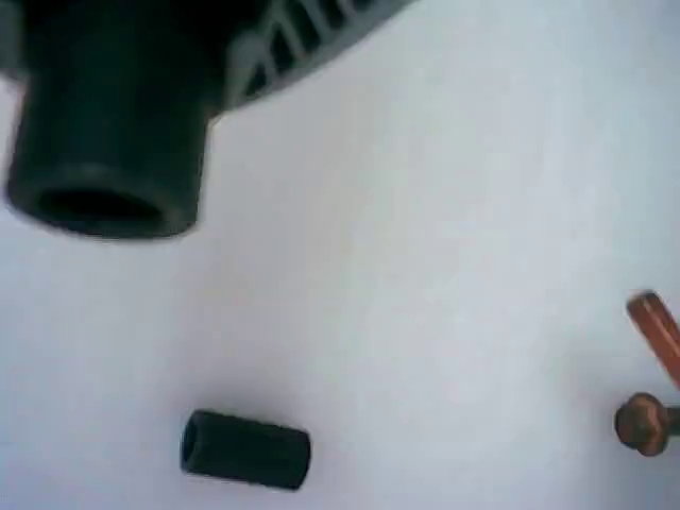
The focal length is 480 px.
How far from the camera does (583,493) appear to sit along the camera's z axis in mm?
249

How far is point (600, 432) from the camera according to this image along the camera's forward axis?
0.837 feet

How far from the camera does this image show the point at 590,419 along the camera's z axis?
0.258m

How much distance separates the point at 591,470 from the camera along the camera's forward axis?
0.252 m

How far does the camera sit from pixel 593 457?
25.3 centimetres

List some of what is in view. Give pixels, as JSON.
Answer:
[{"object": "held sleeve", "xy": [107, 118]}]

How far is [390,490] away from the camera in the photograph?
0.884 ft

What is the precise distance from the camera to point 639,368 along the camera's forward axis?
258 mm

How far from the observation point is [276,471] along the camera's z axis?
0.264 m
